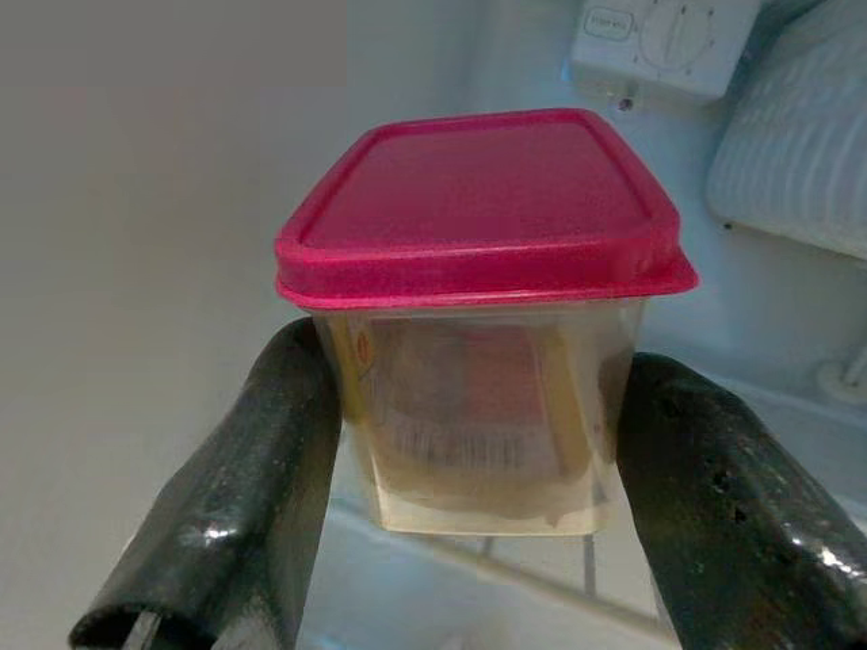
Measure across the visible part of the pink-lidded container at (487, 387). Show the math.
Actual size ~ 9.5 cm
Opposite edges: (487, 115), (487, 534)
Size in pixels = 534 - 115 = 419 px
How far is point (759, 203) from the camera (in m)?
0.244
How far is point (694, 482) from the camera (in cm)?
6.8
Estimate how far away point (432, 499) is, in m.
0.109
